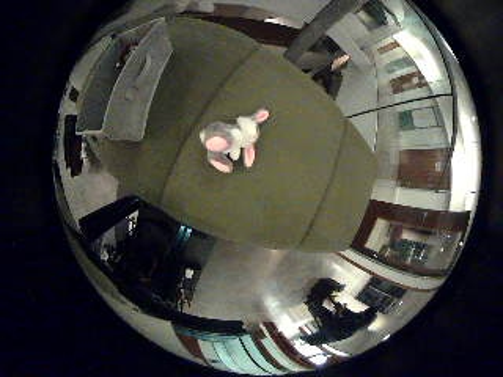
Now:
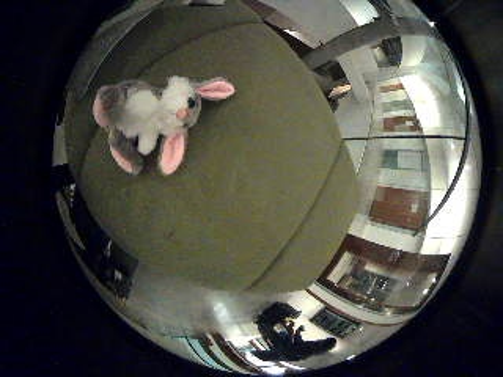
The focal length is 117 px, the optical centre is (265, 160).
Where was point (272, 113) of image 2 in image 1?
[293, 119]
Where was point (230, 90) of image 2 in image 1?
[266, 114]
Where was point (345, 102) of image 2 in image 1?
[347, 74]
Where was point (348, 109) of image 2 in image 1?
[352, 80]
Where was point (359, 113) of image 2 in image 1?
[364, 82]
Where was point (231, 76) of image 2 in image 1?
[263, 103]
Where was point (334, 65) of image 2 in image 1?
[325, 39]
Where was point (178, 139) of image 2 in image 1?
[251, 148]
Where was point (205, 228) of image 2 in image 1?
[271, 195]
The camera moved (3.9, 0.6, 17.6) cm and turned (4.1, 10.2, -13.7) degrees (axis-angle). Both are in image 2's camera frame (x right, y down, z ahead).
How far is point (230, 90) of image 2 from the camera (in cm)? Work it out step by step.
In image 1: (266, 114)
Lens distortion: too large to triangulate
Estimated depth ≈ 18.2 cm
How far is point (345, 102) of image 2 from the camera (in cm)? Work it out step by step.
In image 1: (347, 74)
Lens distortion: too large to triangulate
Estimated depth ≈ 411.8 cm
